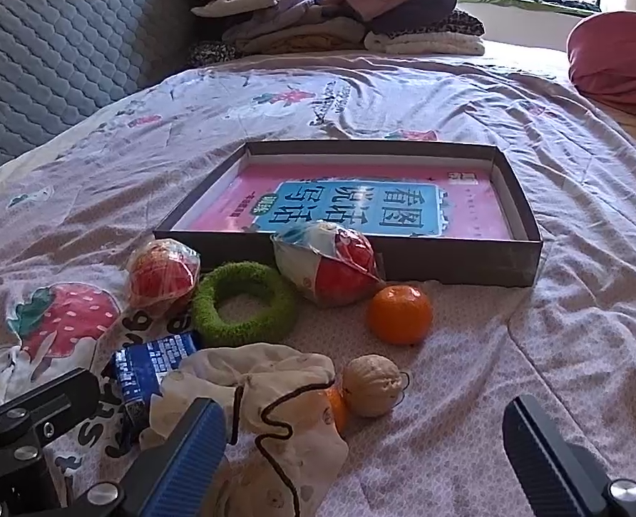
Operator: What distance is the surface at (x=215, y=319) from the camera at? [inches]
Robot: 10.4 inches
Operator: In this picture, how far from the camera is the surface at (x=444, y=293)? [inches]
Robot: 11.6 inches
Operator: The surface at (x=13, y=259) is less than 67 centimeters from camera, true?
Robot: yes
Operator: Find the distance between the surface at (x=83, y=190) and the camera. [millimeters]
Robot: 519 millimeters
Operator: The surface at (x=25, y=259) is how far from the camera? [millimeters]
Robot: 386 millimeters
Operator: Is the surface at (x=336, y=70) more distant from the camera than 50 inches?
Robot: no
